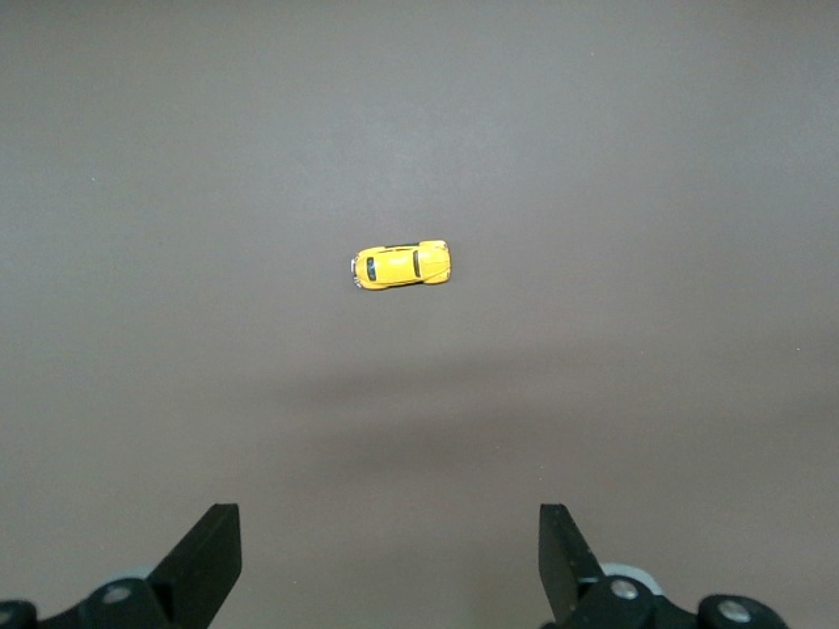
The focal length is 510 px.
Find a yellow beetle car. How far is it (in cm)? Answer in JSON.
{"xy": [414, 262], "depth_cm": 55.6}
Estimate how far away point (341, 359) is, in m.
0.60
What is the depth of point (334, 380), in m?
0.60
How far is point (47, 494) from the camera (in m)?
0.61
